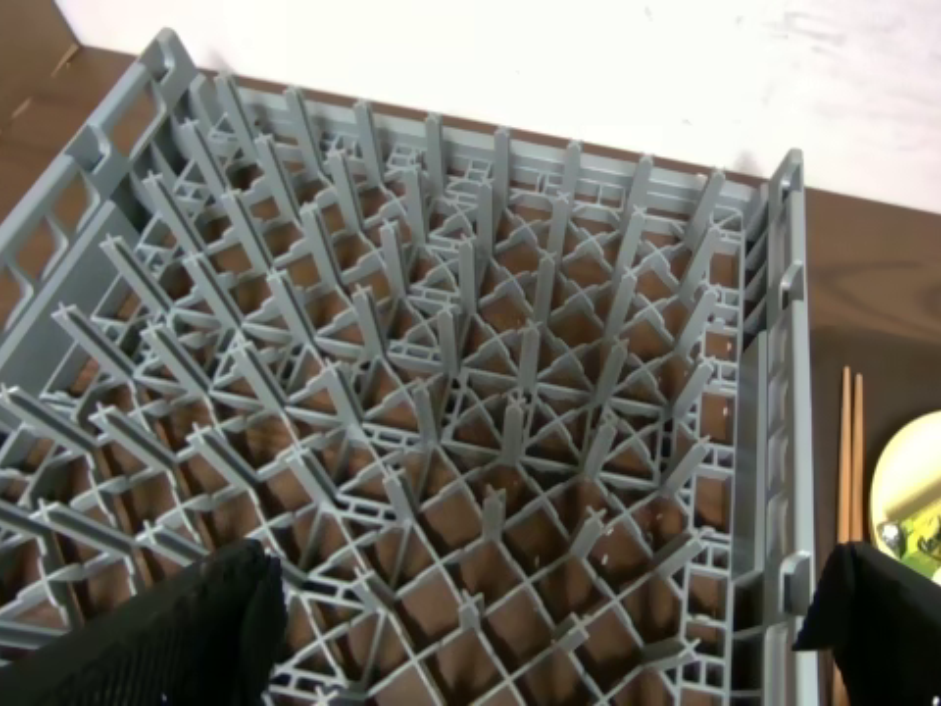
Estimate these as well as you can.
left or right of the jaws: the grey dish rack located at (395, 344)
left
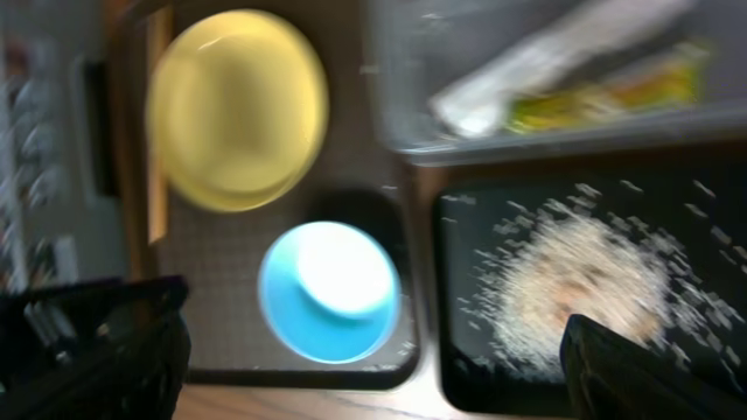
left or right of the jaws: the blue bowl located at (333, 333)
left
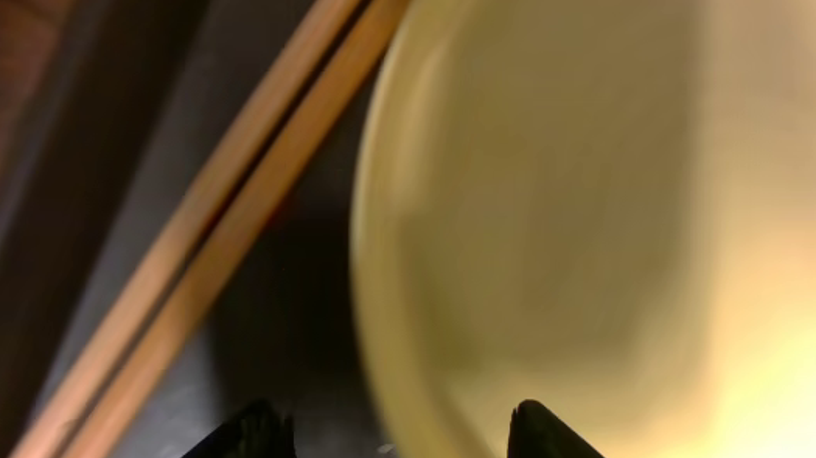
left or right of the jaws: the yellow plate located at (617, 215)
right
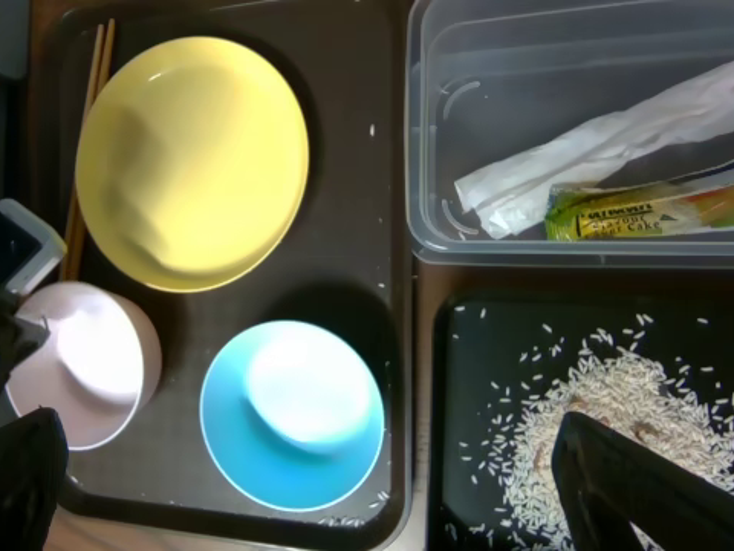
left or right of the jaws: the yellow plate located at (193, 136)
left
